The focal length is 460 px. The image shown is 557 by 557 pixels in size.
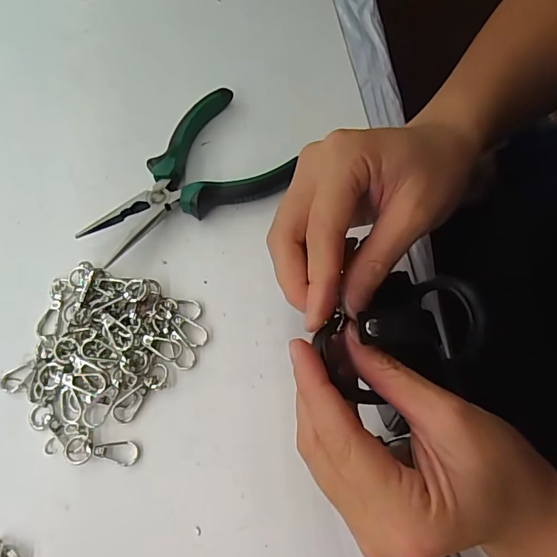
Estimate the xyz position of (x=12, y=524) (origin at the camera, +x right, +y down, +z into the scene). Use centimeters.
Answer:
(-14.4, 13.3, 24.8)

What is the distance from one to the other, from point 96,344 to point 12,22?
30.5 cm

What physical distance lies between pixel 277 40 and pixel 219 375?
28.8cm

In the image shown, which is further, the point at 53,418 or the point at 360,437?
the point at 53,418

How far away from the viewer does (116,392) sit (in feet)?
0.88

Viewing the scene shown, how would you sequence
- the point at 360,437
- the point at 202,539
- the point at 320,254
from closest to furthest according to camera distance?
the point at 360,437, the point at 320,254, the point at 202,539

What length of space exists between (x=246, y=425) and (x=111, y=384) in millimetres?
82

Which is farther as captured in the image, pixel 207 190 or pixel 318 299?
pixel 207 190

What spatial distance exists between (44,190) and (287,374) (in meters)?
0.22

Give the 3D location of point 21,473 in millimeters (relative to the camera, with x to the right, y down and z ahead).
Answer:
(-145, 110, 259)

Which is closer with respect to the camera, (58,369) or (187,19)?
(58,369)

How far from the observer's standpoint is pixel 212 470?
0.848 ft

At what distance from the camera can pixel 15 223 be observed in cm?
31.8

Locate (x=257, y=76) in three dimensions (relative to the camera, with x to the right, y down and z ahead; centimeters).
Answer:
(-1.7, -16.3, 37.0)

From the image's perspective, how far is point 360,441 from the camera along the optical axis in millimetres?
172

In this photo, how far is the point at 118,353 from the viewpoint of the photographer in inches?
10.58

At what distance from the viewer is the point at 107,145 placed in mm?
350

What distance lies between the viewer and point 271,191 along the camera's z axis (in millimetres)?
317

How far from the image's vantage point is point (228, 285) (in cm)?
30.0

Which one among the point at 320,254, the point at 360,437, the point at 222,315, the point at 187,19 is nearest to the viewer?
the point at 360,437

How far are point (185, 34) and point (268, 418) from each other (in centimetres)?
32.5

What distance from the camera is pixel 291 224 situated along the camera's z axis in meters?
0.22

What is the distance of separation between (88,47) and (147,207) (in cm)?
18.4
